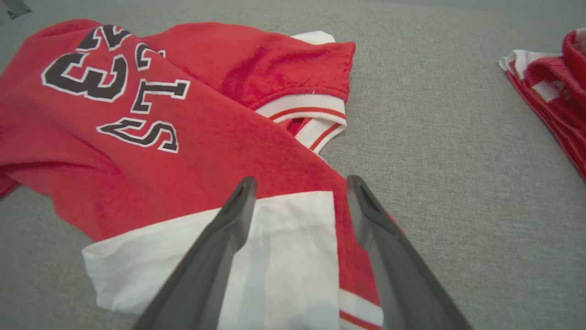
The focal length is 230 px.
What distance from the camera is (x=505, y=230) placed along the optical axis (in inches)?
5.75

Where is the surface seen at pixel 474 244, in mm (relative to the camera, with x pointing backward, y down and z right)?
(-143, 52, 118)

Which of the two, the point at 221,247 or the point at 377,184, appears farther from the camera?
the point at 377,184

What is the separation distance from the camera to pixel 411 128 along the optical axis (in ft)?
0.61

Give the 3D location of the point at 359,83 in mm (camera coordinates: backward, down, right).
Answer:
(-212, -76, 63)

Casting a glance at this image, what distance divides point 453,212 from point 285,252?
0.12 meters

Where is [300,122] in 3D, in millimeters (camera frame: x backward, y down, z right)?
(-185, -34, 6)

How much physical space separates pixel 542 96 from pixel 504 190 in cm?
10.9

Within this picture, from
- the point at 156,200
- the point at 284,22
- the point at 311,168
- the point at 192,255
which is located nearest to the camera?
the point at 192,255

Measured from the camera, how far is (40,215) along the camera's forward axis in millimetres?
169

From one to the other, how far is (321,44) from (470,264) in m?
0.19

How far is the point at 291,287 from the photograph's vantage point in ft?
0.37

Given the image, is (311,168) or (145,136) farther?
(145,136)

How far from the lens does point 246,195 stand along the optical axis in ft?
0.31

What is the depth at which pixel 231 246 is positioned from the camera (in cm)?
7.8

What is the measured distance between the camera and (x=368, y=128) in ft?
0.61

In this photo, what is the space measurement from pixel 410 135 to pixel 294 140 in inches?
4.29

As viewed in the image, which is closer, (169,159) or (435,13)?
(169,159)

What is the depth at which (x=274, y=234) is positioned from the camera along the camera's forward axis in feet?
0.40

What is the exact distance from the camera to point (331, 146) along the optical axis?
17.9 cm

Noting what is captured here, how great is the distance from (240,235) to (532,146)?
234 millimetres

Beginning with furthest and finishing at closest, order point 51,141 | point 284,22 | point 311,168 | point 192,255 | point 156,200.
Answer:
point 284,22 → point 51,141 → point 156,200 → point 311,168 → point 192,255

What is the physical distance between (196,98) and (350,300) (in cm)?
14.7
